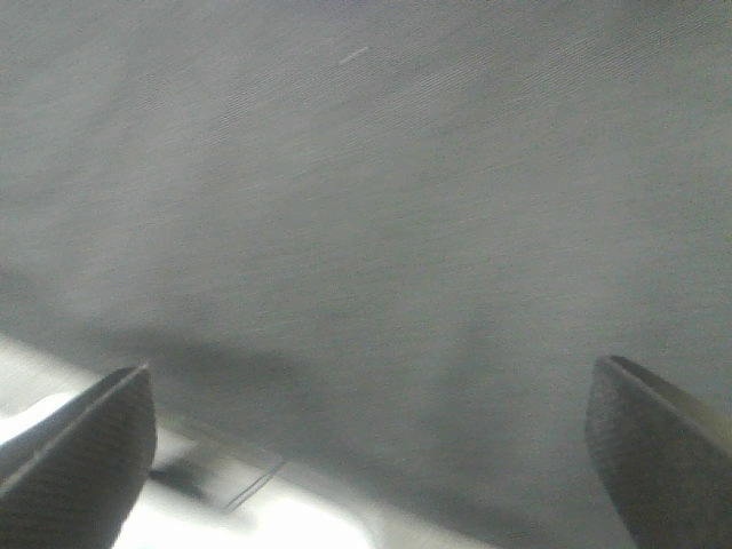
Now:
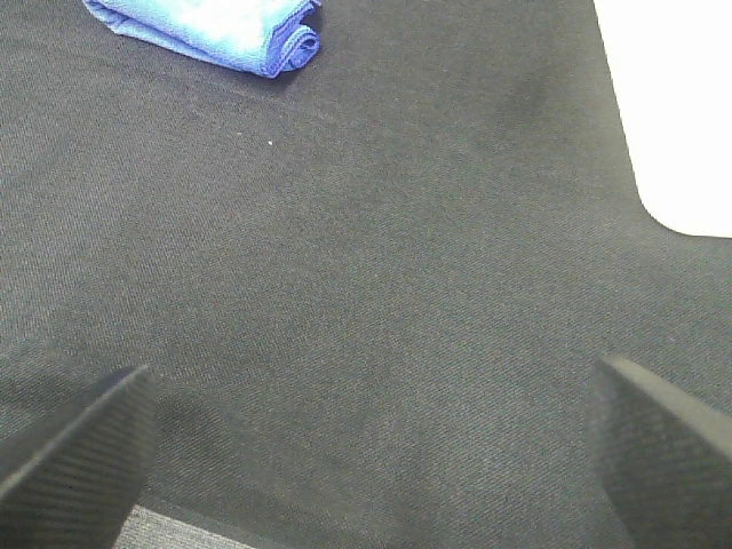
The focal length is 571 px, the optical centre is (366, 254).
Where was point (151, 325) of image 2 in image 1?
[236, 270]
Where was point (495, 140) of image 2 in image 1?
[629, 28]
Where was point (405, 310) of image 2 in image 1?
[508, 254]
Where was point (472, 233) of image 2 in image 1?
[593, 157]
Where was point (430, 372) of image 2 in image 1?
[536, 326]
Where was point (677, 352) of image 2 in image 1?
out of view
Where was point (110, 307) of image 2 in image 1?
[193, 250]
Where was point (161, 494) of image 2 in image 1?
[260, 444]
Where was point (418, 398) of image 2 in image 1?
[521, 356]
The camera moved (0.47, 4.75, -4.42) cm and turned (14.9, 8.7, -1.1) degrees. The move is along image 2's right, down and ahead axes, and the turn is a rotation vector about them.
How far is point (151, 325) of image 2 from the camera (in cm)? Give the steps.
In image 1: (236, 270)
Lens distortion: small
Without the rotation = (236, 270) rotated by (-14.9, -8.7, 1.1) degrees = (131, 424)
Parallax in y = 424 - 325 = 99 px
Pixels from centre = 424 - 254 = 170 px
Depth = (focal length * move down - pixels from centre * move ahead) / parallax = (571 * 4.75 - 170 * (-4.42)) / 99 = (2712.25 - (-751.4)) / 99 = 3463.65 / 99 = 35.0 cm
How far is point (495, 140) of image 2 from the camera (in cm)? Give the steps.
In image 1: (629, 28)
Lens distortion: small
Without the rotation = (629, 28) rotated by (-14.9, -8.7, 1.1) degrees = (520, 198)
Parallax in y = 198 - 140 = 58 px
Pixels from centre = 198 - 254 = -56 px
Depth = (focal length * move down - pixels from centre * move ahead) / parallax = (571 * 4.75 - (-56) * (-4.42)) / 58 = (2712.25 - 247.52) / 58 = 2464.73 / 58 = 42.5 cm
